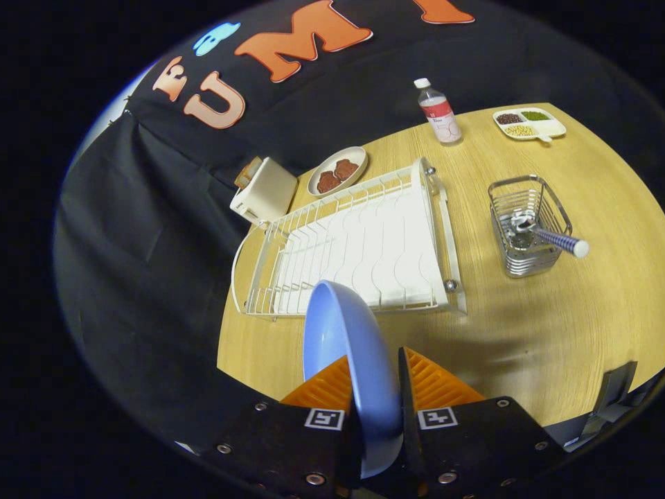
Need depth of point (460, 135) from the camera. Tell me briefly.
Approximately 357 mm.
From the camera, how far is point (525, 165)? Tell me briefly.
Roughly 256 mm from the viewpoint.
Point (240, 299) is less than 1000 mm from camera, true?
yep
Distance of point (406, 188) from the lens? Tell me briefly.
It's roughly 389 mm from the lens.
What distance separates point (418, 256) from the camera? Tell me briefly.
Roughly 314 mm.
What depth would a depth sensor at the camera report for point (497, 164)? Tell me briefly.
Close to 297 mm.
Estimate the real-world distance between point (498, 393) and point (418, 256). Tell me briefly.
Estimated: 248 mm.
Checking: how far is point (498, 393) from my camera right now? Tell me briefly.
That's 156 mm.
